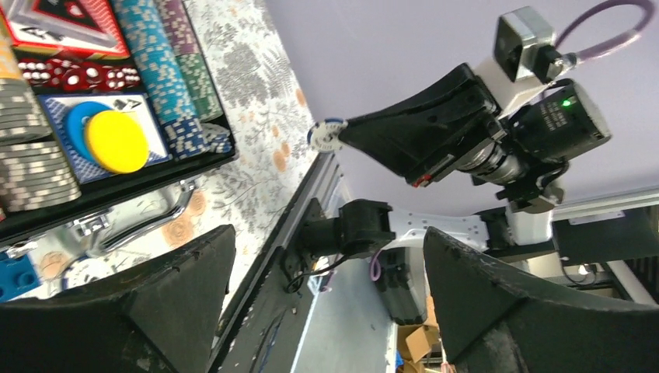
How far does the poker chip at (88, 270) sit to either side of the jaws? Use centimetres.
left by 18.3
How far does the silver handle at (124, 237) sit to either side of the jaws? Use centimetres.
left by 17.1
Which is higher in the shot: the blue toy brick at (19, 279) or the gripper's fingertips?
the gripper's fingertips
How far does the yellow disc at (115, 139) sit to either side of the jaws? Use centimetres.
left by 16.5
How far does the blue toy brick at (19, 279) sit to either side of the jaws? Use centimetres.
left by 19.0
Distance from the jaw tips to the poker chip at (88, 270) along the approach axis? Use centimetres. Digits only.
3.3
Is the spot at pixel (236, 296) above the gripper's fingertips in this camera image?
no
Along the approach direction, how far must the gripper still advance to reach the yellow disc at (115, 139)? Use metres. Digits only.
0.112
